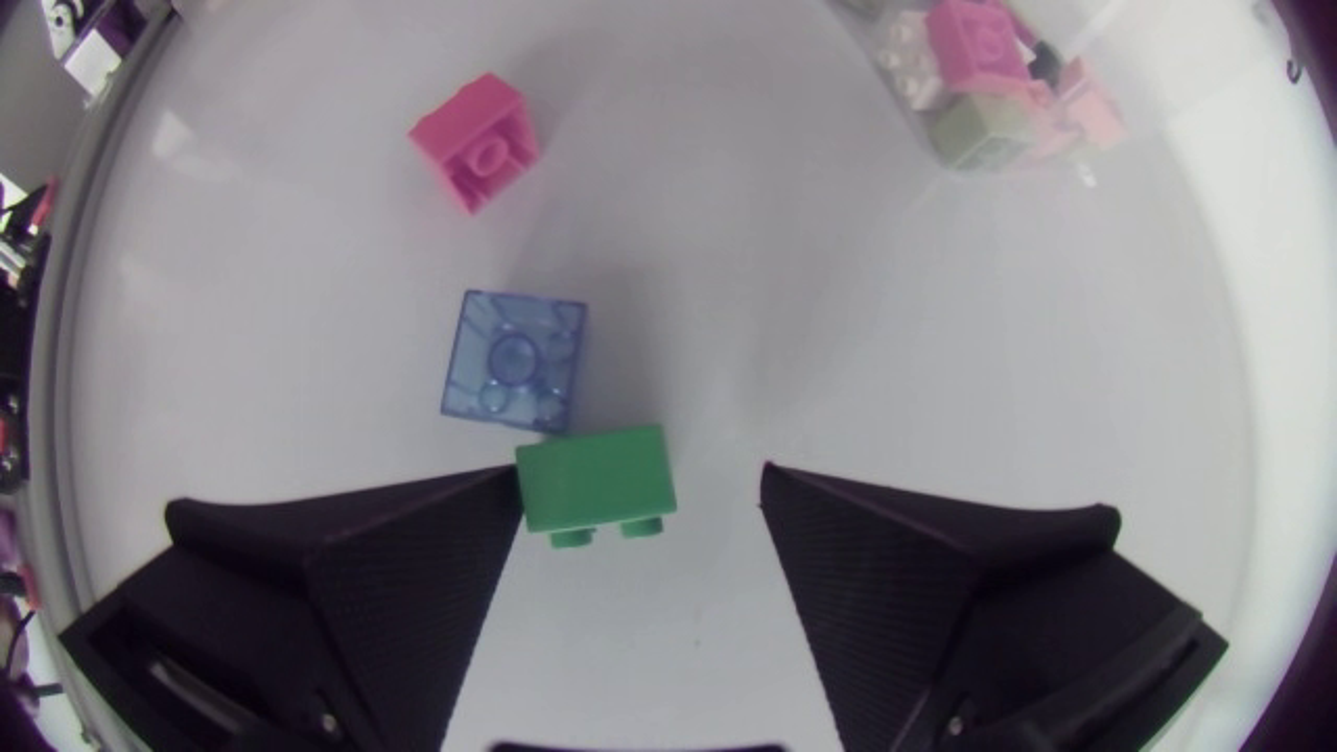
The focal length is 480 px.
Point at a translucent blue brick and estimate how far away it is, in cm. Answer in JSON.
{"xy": [514, 360], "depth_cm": 11.0}
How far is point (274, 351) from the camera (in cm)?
12.8
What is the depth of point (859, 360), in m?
0.135
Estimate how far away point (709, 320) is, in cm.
13.6
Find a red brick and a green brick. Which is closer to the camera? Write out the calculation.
Red brick: pixel (475, 143), depth: about 12.0 cm
Green brick: pixel (600, 479), depth: about 9.5 cm
Compare the depths: 9.5 < 12.0
Closer: green brick
